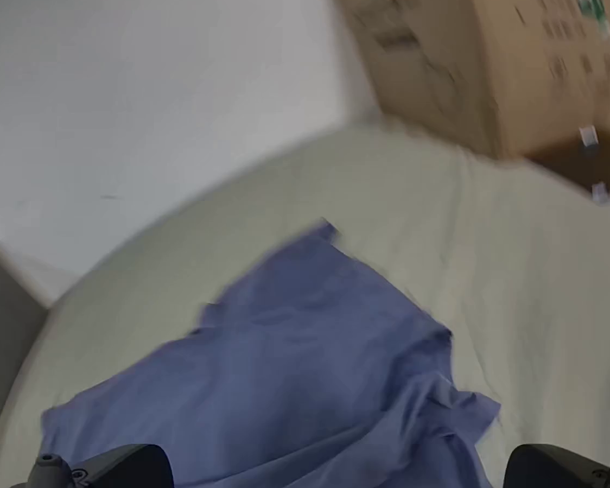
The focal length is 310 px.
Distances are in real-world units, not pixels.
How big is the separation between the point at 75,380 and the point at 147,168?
27.42 inches

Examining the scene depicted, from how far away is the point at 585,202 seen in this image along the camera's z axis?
0.980 ft

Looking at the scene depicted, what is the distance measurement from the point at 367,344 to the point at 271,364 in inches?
3.94

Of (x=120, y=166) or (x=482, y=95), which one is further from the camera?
(x=120, y=166)

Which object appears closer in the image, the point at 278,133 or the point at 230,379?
the point at 230,379

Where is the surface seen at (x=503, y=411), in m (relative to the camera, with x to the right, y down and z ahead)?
(0.149, 0.120, 0.173)

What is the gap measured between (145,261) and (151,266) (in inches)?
2.13

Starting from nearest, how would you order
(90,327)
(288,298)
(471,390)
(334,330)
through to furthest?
(471,390)
(334,330)
(288,298)
(90,327)

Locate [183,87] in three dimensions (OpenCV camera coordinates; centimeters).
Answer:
(-36.4, -48.0, 82.5)

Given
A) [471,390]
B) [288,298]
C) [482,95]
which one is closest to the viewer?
[471,390]

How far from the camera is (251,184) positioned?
76.3cm

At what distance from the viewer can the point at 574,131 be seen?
405 mm

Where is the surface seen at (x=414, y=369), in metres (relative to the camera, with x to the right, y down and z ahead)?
(0.089, 0.099, 0.223)

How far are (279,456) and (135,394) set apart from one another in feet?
0.786

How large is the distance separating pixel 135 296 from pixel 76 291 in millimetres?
501

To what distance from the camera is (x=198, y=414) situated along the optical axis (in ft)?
0.906

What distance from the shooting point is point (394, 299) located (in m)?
0.294

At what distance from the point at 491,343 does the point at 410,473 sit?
5.17 inches

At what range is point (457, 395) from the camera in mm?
189

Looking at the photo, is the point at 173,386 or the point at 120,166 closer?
the point at 173,386

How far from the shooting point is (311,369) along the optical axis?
0.874 ft

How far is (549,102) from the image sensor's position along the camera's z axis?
378mm

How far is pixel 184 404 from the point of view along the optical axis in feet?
0.960
